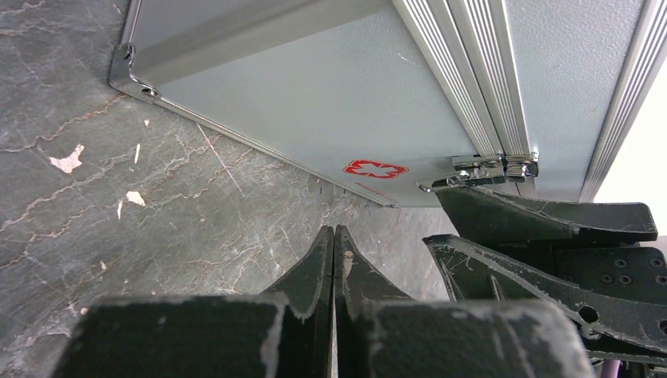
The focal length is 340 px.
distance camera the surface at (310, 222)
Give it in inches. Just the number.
8.9
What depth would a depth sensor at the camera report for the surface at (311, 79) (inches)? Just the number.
4.4
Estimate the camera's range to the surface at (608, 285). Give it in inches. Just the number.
7.0
